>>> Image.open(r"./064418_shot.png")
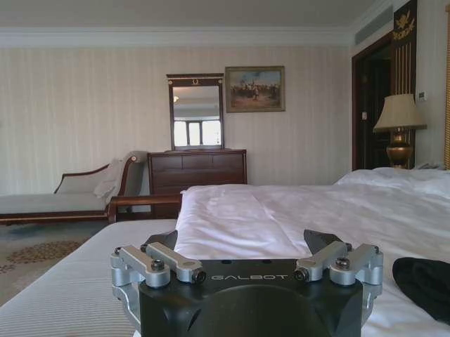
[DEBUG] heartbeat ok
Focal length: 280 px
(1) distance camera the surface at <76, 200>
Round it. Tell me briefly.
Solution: Somewhere near 10 feet.
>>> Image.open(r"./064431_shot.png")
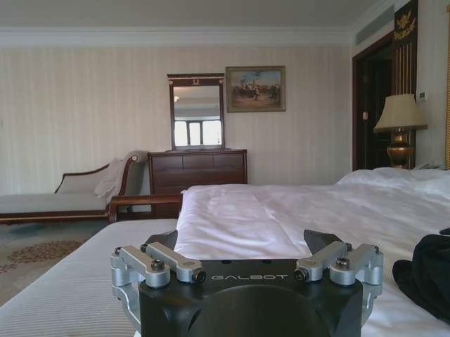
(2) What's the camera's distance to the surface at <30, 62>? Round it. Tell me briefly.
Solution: 12 feet or so.
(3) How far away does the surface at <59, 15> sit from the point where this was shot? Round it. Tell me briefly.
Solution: Approximately 10 feet.
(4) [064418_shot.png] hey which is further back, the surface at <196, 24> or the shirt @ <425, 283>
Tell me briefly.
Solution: I think the surface at <196, 24>.
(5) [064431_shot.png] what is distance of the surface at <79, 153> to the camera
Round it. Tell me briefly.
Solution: It's about 12 feet away.
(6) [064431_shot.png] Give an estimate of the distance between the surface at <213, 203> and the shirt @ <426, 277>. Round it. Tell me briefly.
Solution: They're about 3 feet apart.
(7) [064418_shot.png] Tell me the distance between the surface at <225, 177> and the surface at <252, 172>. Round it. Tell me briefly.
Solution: roughly 2 feet
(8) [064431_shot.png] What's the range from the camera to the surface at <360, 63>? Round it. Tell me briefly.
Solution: The surface at <360, 63> sits about 12 feet away.
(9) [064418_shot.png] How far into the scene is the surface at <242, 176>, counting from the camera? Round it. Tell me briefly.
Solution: It's about 11 feet away.
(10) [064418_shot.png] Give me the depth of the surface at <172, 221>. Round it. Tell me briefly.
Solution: Close to 5 feet.
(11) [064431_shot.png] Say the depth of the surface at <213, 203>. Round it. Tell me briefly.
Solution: It's 4 feet away.
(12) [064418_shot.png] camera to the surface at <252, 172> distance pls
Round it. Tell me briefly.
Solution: It's about 12 feet away.
